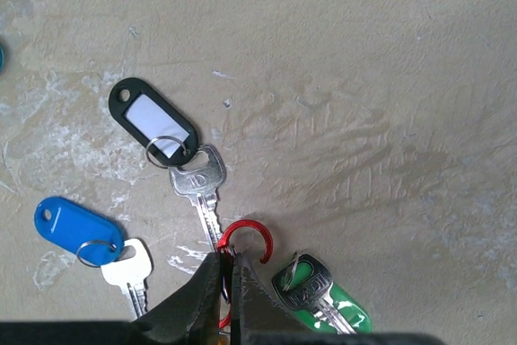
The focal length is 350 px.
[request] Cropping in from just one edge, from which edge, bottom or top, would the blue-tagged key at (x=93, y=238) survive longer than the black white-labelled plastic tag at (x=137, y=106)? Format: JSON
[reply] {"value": "top"}
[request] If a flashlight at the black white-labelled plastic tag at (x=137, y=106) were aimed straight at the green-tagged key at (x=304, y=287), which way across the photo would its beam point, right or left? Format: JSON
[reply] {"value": "right"}
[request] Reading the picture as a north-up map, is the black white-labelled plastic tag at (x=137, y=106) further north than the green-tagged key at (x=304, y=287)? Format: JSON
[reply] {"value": "yes"}
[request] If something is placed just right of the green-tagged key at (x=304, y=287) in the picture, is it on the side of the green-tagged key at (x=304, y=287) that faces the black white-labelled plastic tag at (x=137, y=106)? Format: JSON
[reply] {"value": "no"}
